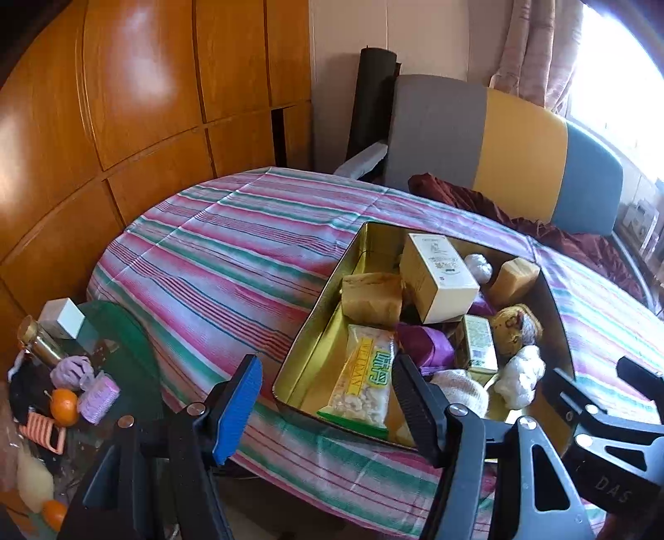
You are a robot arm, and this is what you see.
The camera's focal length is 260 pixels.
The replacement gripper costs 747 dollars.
How far from the camera would you say the spot located at (124,332) is? Tell me briefly. Answer: Estimated at 28.2 centimeters.
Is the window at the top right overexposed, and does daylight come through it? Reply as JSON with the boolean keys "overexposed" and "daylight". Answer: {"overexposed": true, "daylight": true}
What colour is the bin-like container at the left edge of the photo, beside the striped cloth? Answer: Dark green
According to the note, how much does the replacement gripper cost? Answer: The replacement gripper costs 747 dollars.
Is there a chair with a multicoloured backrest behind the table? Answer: Yes, a chair with a multicoloured backrest stands behind the table.
Quick one: depth of the spot at (303,118)? Tell me briefly. Answer: Around 110.2 centimeters.
Camera distance of the spot at (318,498)? Tell me briefly. Answer: 16.1 centimeters or so.
